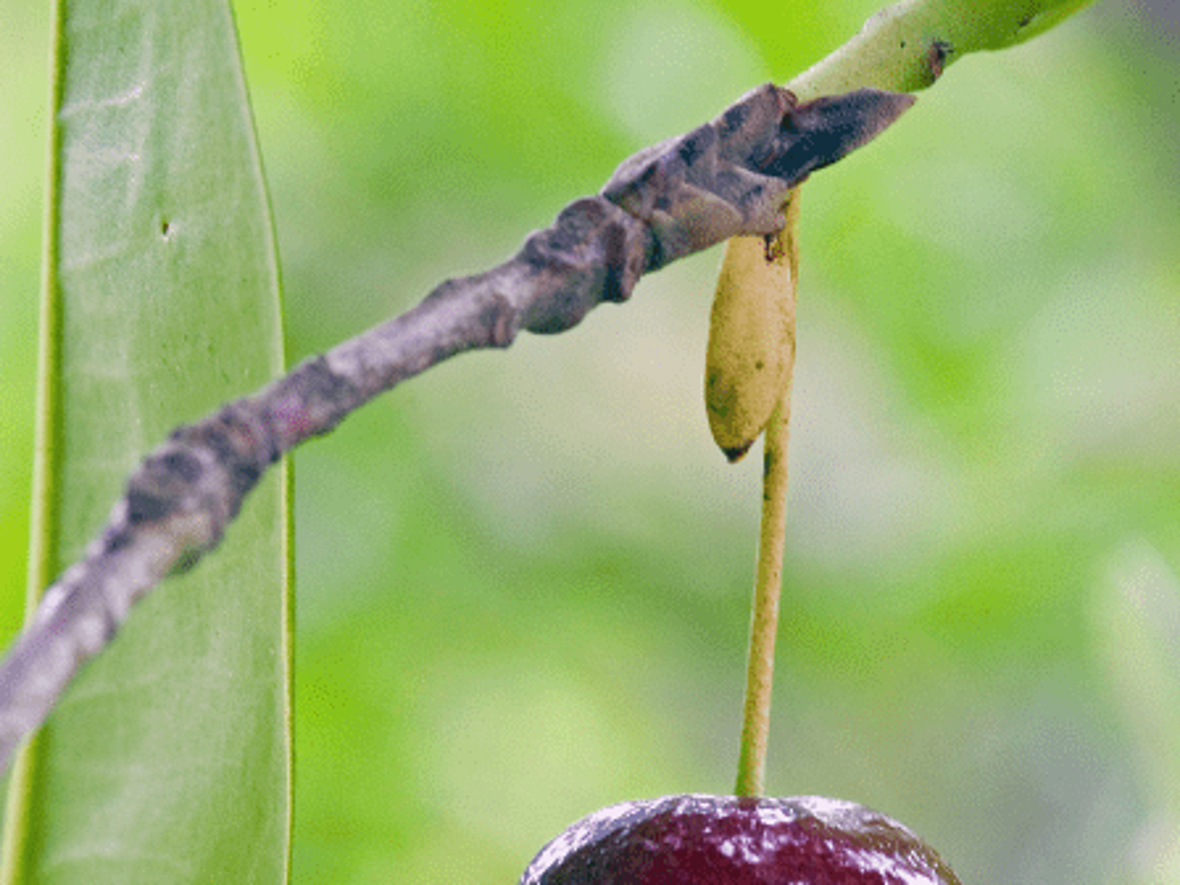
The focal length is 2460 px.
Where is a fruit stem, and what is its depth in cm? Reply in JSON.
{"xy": [767, 575], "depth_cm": 10.1}
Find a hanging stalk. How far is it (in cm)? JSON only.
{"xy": [738, 420], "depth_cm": 9.7}
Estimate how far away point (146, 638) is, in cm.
10.7
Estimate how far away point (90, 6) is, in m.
0.107
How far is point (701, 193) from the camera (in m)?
0.091
